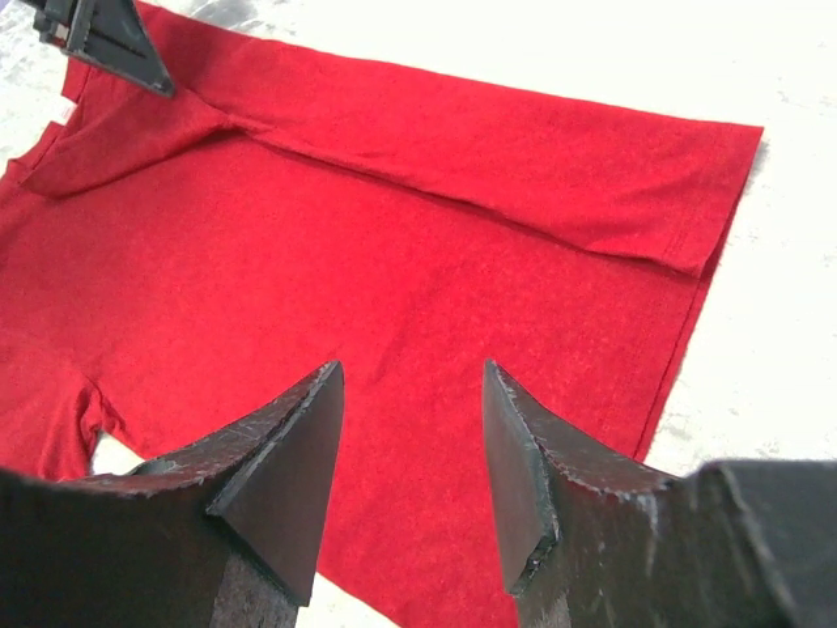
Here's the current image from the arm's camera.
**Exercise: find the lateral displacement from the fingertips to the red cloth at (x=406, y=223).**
1.4 centimeters left

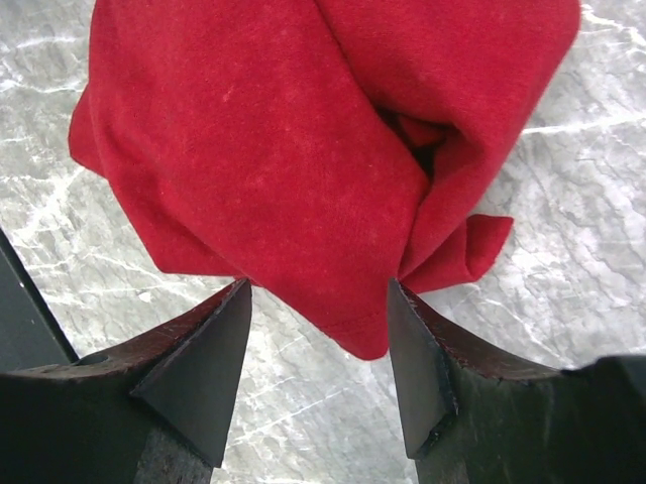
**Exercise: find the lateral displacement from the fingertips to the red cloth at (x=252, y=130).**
2.4 centimeters left

